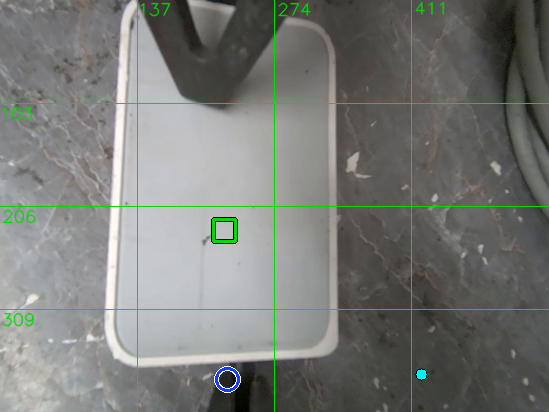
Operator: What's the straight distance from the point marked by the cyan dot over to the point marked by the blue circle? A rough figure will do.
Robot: About 9 centimeters.
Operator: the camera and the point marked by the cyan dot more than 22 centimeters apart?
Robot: No.
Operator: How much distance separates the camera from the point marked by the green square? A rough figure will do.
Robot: About 9 centimeters.
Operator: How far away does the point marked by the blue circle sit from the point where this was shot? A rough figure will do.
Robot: About 9 centimeters.
